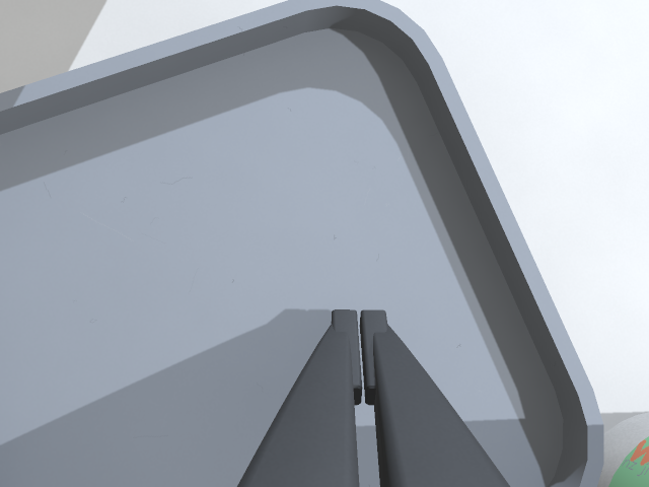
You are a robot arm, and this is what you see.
How far off is the tray located at [247, 247] from point [560, 92] in meters?

0.117

What is the distance between the camera and the tray located at [247, 247] in meters?

0.158

What is the distance between the camera and point [73, 80] in meters?

0.146

What distance is point [476, 198] from the camera at in meters?

0.163

Let me know the depth of point [624, 245]. Measure in meters.

0.175

I'd like to know the distance between point [319, 306] and point [73, 80]. Measure in meters.

0.094

